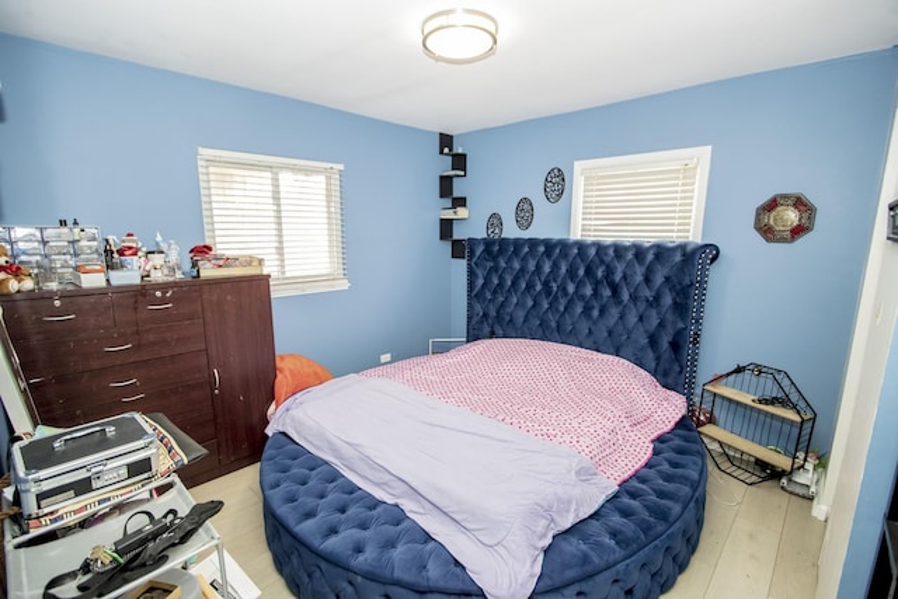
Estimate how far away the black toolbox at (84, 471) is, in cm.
95.9
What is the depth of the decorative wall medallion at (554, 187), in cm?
347.5
